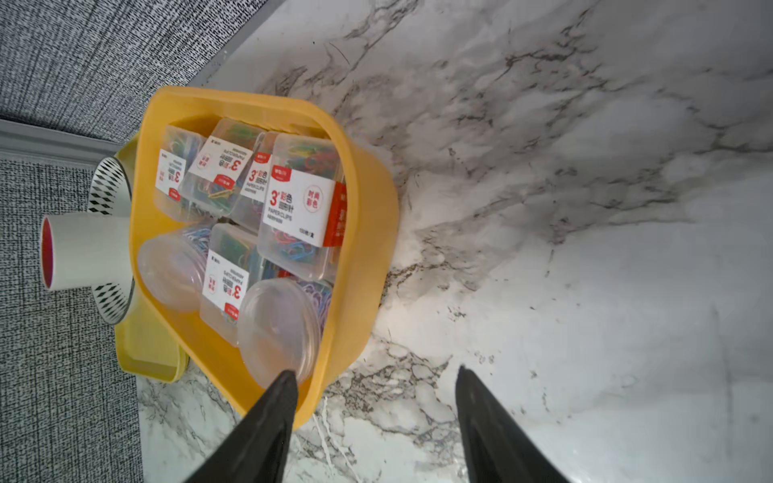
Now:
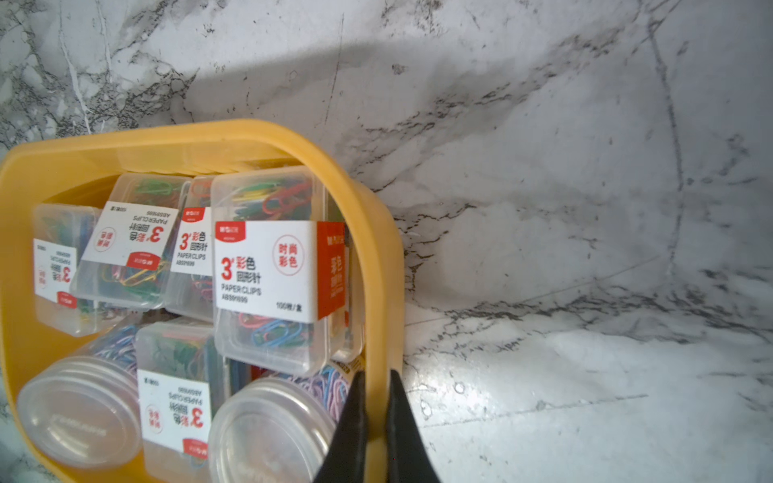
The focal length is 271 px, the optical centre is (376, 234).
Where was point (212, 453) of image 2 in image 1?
moved
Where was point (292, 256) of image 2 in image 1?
moved
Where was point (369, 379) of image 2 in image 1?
moved
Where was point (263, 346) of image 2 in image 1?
moved
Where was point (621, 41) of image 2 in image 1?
out of view
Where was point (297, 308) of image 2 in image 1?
moved
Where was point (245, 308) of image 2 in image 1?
moved
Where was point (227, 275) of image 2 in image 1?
moved
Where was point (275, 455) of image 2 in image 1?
moved
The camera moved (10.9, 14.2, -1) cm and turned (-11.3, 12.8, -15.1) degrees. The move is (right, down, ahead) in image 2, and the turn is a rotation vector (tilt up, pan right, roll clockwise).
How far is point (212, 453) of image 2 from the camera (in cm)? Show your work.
Match in image 1: it moved, so can't triangulate
Depth ≈ 11.6 cm
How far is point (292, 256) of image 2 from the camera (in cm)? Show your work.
Match in image 1: it moved, so can't triangulate
Depth ≈ 9.8 cm
